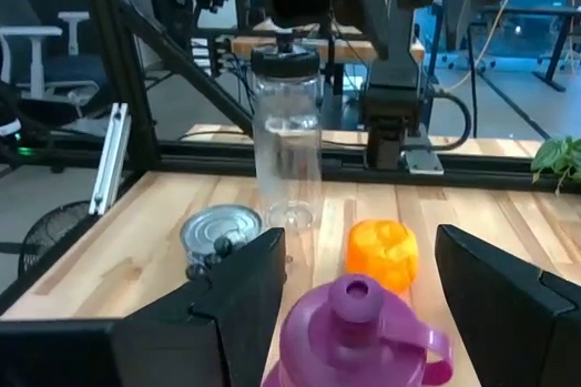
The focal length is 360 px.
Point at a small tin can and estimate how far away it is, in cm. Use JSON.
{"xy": [228, 221], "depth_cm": 39.4}
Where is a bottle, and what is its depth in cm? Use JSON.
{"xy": [285, 63], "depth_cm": 33.0}
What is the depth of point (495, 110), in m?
3.302
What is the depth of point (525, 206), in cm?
49.3
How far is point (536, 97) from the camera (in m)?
3.665
